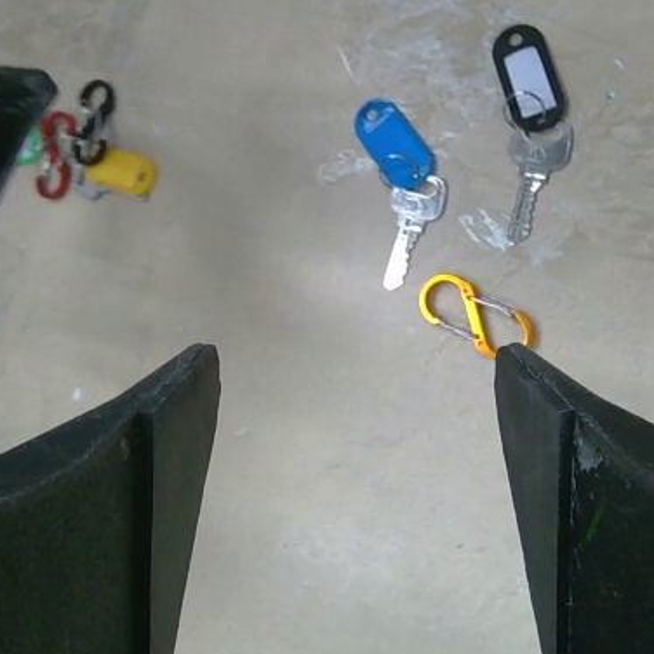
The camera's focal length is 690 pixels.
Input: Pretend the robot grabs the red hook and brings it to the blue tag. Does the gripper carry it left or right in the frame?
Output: right
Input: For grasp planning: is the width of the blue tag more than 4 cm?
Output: no
